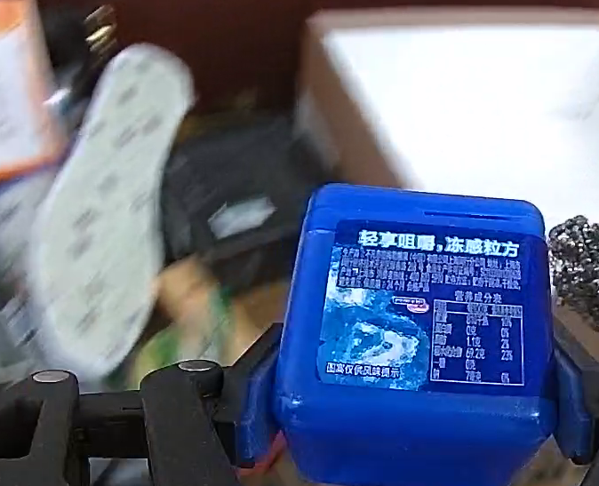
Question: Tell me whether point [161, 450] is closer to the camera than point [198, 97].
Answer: yes

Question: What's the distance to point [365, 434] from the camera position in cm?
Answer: about 12 centimetres

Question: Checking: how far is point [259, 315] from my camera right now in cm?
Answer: about 39 centimetres

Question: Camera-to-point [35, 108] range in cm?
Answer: about 39 centimetres

